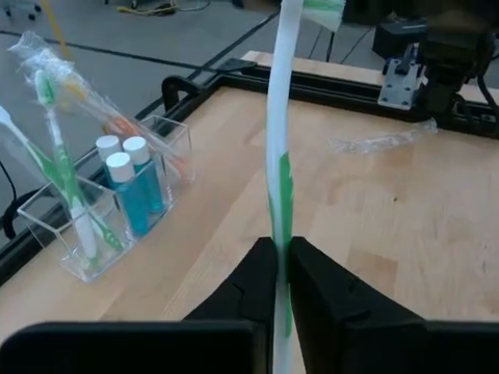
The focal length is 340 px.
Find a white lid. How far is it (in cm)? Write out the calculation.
Position in the image: (134, 145)
Opposite edges: (132, 138), (140, 164)
Apparent size = √((140 − 132)² + (164 − 138)²) = 27 px
Physical size ≈ 2.8 cm
Distance from the camera = focal length × physical size / apparent size = 340 × 2.8 / 27 = 35.3 cm
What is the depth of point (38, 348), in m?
0.036
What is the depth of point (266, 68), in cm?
64.5
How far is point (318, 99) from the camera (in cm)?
56.9
